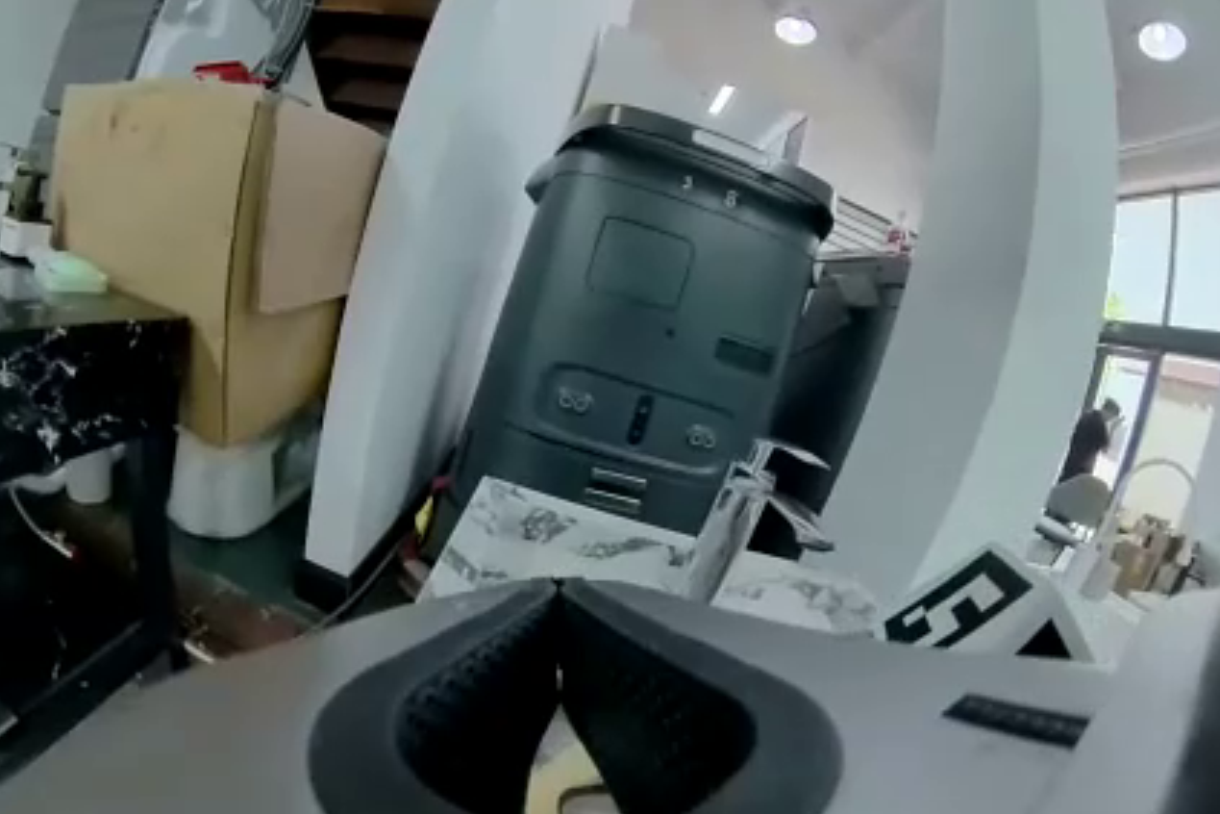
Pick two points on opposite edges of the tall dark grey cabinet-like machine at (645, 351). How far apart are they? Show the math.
Actual size ~ 50.1 cm
Opposite edges: (503, 314), (776, 386)
Size in pixels = sqrt((776 - 503)**2 + (386 - 314)**2) = 282 px
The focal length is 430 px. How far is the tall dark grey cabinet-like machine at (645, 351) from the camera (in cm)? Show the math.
Distance = focal length * actual size / size in pixels = 430 * 50.1 / 282 = 76.4 cm
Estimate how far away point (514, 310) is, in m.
0.766
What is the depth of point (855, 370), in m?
0.873
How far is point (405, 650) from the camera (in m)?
0.070
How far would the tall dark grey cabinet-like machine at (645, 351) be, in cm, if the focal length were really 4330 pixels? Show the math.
Distance = focal length * actual size / size in pixels = 4330 * 50.1 / 282 = 769.3 cm
